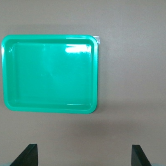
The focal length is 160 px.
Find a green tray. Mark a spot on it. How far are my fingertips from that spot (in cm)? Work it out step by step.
Where the fingertips would meet: at (85, 148), depth: about 16.4 cm
Green tray: at (51, 73), depth: about 56.8 cm
Forward = object depth - fingertip depth = 56.8 - 16.4 = 40.4 cm
Right of the fingertips: about -14.7 cm
Down from the fingertips: about -11.2 cm
Straight-line distance = sqrt(forward^2 + right^2 + down^2) = sqrt(40.4^2 + (-14.7)^2 + (-11.2)^2) = 44.4 cm
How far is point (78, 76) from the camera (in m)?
0.562
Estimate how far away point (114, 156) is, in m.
0.590
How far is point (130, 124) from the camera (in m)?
0.570
